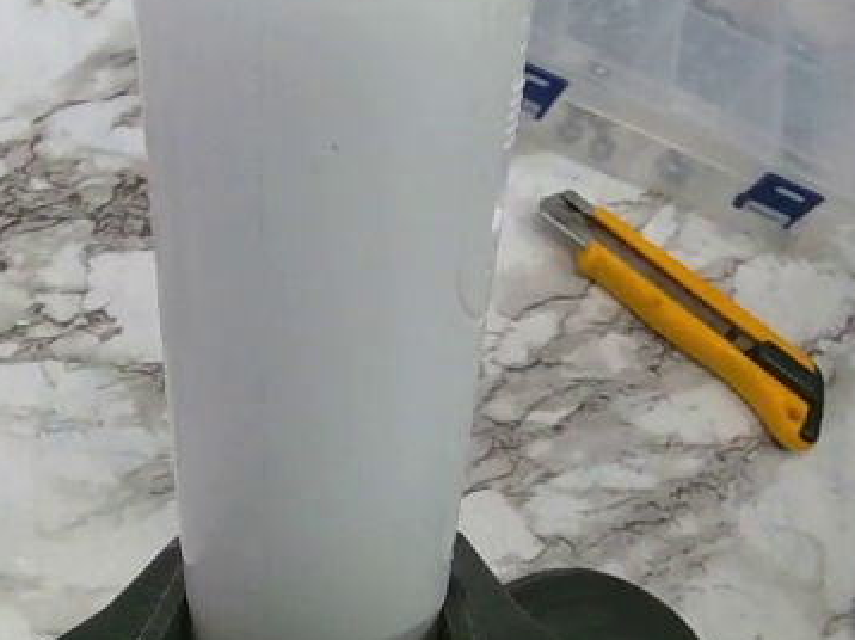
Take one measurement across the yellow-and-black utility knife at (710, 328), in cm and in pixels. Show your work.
True size ~ 13.9 cm
Endpoints: (557, 196), (821, 424)
Size in pixels = sqrt((821 - 557)**2 + (424 - 196)**2) = 349 px
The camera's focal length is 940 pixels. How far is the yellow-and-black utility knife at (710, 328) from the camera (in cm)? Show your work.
Depth = focal length * true size / size in pixels = 940 * 13.9 / 349 = 37.4 cm
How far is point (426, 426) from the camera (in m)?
0.093
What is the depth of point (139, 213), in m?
0.327
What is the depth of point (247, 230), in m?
0.078
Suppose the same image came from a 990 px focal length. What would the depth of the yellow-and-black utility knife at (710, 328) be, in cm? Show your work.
Depth = focal length * true size / size in pixels = 990 * 13.9 / 349 = 39.4 cm
